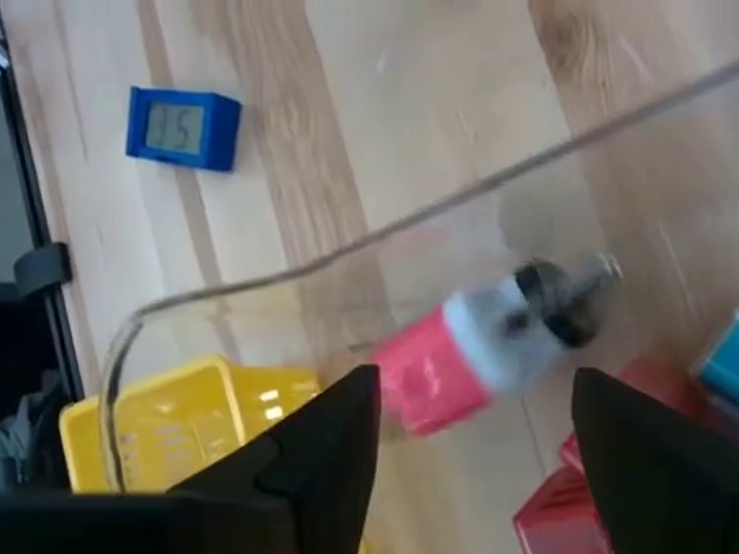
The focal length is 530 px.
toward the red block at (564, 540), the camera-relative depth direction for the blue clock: closer
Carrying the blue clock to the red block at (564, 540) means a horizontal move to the right in the frame.
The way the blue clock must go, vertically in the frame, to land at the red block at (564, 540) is down.
